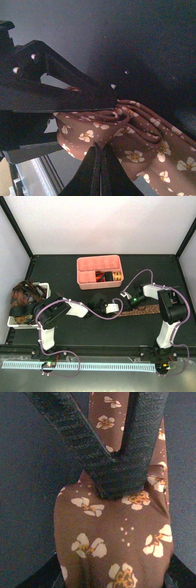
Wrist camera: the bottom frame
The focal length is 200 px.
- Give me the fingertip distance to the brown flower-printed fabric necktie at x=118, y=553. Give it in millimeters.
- I'd put it at 41 mm.
